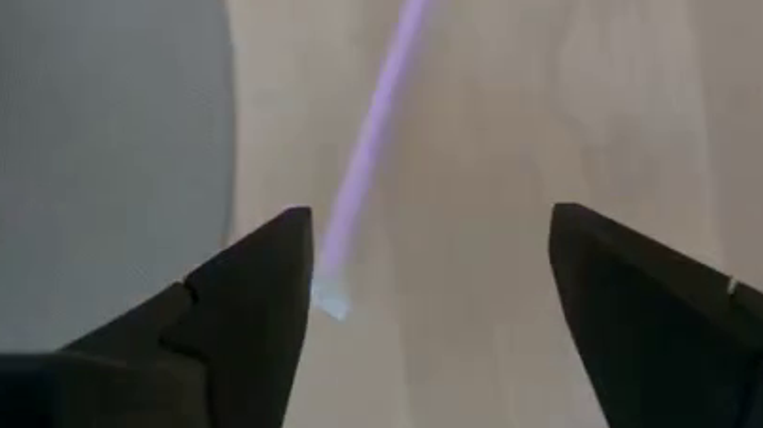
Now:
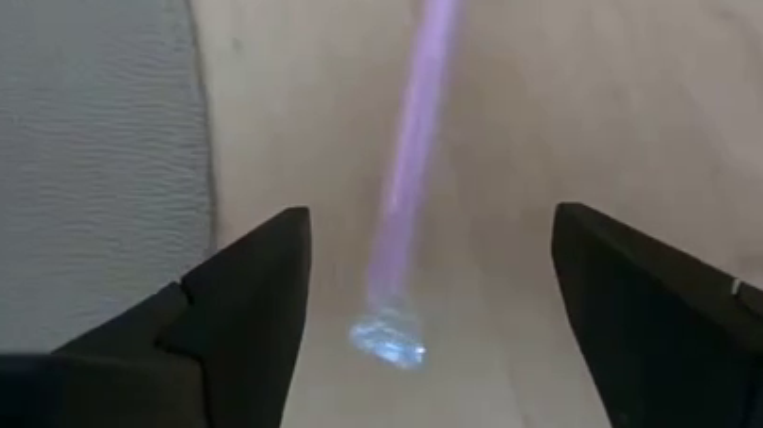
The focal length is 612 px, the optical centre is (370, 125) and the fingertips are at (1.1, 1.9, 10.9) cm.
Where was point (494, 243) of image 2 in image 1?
[410, 234]
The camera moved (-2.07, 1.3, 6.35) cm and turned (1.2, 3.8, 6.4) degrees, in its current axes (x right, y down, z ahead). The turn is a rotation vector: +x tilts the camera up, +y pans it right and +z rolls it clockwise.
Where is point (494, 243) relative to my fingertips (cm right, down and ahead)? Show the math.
Same point in image 1: (410, 234)
Lens distortion: small
With the camera's turn undone = (410, 234) rotated by (-1.2, -3.8, -6.4) degrees = (382, 244)
Disparity in x = 382 − 494 = -112 px
Pixels from centre = 382 − 370 = 12 px
Depth = (focal length × move right − pixels from centre × move ahead) / disparity = (612 × (-2.07) − 12 × 6.35) / (-112) = (-1266.84 − 76.2) / (-112) = -1343.04 / (-112) = 12.0 cm
Right of the camera = (x − centre x) × depth / focal length = (494 − 370) × 12.0 / 612 = 2.4 cm
Down from the camera = (y − centre y) × depth / focal length = (243 − 125) × 12.0 / 612 = 2.3 cm
Offset = (right, down, depth) − fingertips = (2.4, 2.3, 12.0) − (1.1, 1.9, 10.9) = (1.3, 0.4, 1.1) cm
Between the fingers? maybe
